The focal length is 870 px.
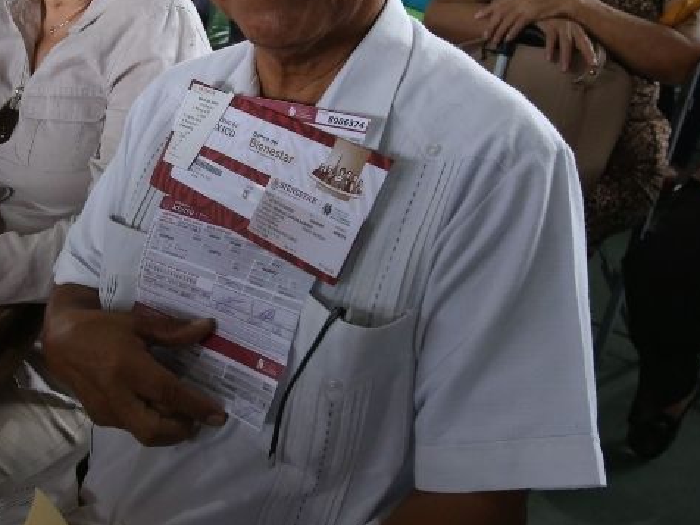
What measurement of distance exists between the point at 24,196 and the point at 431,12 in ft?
5.09

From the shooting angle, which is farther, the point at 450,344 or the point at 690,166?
the point at 690,166

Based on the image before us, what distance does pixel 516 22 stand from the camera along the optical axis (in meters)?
2.54

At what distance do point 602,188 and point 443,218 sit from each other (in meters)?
1.78

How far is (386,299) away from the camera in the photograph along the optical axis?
3.47 ft

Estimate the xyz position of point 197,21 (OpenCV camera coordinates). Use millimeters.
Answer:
(-363, -570, 1990)

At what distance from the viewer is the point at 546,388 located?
1005 millimetres

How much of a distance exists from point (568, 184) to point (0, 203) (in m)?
1.39

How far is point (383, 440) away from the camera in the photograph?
111 centimetres

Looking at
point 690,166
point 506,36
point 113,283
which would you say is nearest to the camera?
point 113,283

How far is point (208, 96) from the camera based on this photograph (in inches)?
48.0

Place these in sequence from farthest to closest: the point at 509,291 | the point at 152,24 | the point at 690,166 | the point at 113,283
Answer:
the point at 690,166 → the point at 152,24 → the point at 113,283 → the point at 509,291

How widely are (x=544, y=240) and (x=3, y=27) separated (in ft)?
5.10

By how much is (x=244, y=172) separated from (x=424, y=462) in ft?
1.37

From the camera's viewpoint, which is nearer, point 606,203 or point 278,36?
point 278,36

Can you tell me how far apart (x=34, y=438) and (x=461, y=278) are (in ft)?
3.59

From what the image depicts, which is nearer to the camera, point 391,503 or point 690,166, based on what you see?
point 391,503

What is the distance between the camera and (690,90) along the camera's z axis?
290 centimetres

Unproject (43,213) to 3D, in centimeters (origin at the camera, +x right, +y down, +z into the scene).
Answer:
(-70, -11, 189)

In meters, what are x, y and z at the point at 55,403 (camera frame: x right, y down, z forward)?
(-0.63, 0.30, 1.80)

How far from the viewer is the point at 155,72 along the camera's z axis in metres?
1.78

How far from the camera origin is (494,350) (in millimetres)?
1016

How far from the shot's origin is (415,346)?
1.07m
